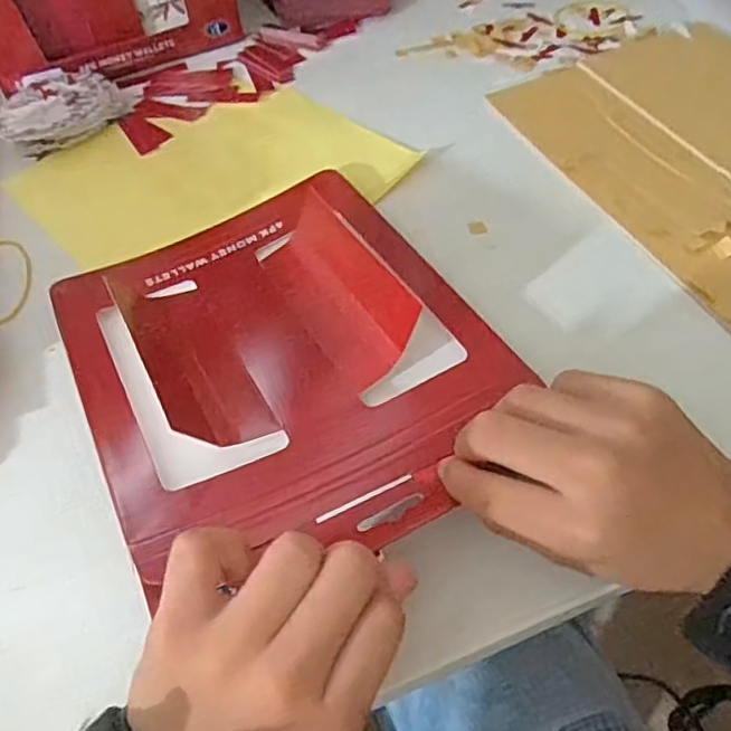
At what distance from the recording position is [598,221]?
39.1 centimetres

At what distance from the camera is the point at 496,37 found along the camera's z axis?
53.1cm

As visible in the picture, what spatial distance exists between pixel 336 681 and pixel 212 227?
307 mm

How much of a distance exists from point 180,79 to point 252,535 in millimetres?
421

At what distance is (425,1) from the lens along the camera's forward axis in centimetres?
58.4

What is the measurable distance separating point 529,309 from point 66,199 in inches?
12.60

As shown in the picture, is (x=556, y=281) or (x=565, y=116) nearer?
(x=556, y=281)

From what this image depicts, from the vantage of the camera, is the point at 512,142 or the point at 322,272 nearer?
the point at 322,272

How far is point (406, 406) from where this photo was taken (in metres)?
0.302

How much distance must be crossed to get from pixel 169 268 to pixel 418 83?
25.1cm

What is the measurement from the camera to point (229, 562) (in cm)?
20.4

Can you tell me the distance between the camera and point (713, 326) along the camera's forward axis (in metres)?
0.337

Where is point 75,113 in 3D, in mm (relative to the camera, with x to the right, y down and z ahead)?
(-210, -183, 475)

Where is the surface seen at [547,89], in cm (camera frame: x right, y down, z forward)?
(13.2, -20.1, 47.7)

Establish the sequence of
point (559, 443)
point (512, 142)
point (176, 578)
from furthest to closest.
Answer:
point (512, 142) > point (559, 443) > point (176, 578)

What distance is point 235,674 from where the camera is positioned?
0.617ft

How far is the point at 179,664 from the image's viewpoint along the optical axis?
193 millimetres

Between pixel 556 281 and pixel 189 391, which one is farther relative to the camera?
pixel 556 281

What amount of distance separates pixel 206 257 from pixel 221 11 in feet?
0.884

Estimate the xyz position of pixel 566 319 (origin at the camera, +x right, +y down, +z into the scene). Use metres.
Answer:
(0.109, -0.025, 0.356)

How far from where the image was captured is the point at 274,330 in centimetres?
34.4

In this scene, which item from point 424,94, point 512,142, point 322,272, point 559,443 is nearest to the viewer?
point 559,443

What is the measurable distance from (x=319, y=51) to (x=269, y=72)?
0.157 feet
